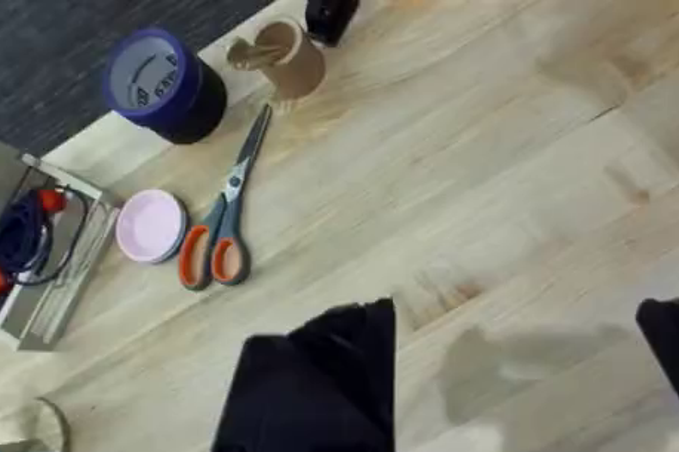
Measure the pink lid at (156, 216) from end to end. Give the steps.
Real span ≈ 7.8 cm
Edge pixels: (135, 259), (168, 193)
Span in the image = √((168 − 135)² + (259 − 193)²) = 74 px
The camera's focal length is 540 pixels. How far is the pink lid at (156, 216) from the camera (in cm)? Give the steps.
Distance = focal length × real span ÷ span in the image = 540 × 7.8 ÷ 74 = 56.9 cm
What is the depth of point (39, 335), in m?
0.581
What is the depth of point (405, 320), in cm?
49.7
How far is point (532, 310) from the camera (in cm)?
47.1
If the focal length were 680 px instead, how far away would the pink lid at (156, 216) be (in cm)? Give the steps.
Distance = focal length × real span ÷ span in the image = 680 × 7.8 ÷ 74 = 71.7 cm
